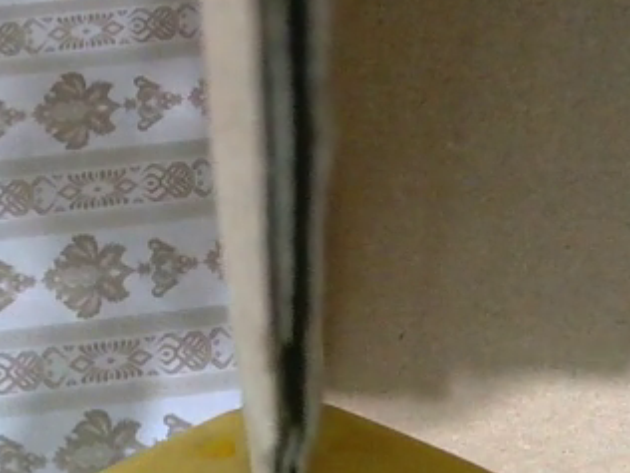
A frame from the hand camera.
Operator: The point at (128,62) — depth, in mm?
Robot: 662 mm
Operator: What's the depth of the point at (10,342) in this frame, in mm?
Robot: 629 mm
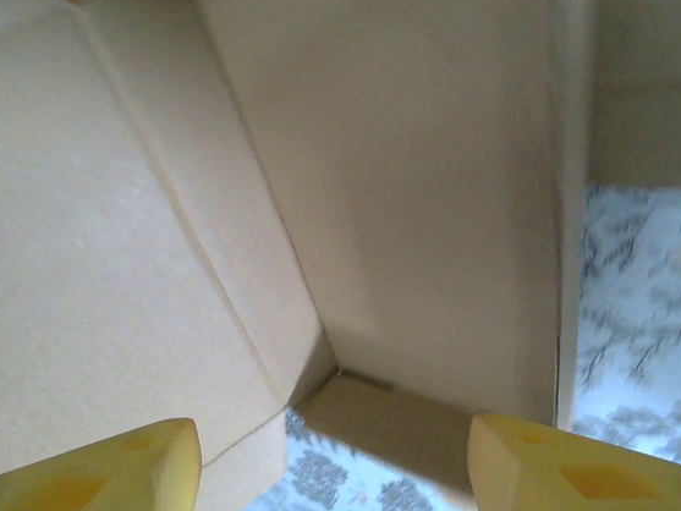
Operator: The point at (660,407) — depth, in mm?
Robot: 240 mm
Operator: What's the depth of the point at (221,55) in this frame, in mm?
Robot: 225 mm
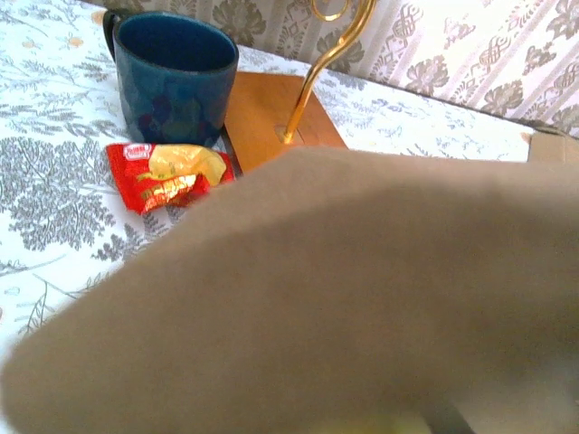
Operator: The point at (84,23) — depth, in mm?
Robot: 389 mm
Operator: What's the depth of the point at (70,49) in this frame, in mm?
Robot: 353 mm
